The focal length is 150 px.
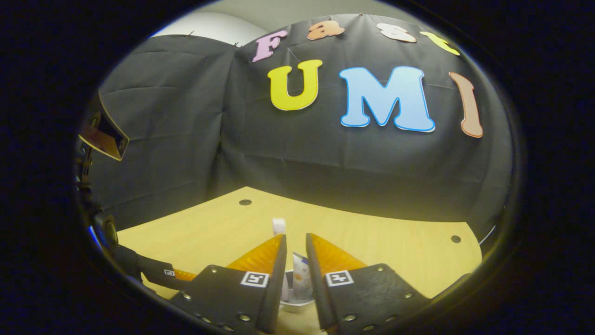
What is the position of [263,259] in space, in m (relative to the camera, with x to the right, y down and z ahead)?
(-0.024, 0.069, 0.085)

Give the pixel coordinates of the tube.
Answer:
(301, 274)

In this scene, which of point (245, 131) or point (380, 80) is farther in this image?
point (245, 131)

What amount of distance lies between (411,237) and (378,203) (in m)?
0.213

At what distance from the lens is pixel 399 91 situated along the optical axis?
14.53 inches

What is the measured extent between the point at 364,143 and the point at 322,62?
0.503 metres

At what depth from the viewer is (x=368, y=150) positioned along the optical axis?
0.501 m

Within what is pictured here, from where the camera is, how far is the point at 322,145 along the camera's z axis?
610 mm

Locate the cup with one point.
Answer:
[297, 304]

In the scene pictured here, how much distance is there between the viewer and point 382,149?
1.525 ft

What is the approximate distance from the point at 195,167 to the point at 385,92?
1092 mm

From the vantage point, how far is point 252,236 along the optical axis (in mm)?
342

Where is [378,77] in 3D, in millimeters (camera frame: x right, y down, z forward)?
(315, -421, 406)

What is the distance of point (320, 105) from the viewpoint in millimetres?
589

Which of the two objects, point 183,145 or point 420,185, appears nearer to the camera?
point 420,185

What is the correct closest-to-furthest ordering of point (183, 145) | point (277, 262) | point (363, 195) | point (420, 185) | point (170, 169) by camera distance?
point (277, 262) < point (420, 185) < point (363, 195) < point (170, 169) < point (183, 145)

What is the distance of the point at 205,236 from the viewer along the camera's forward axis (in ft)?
1.004

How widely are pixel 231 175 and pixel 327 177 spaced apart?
654mm

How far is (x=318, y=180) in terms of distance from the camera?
63.8 cm
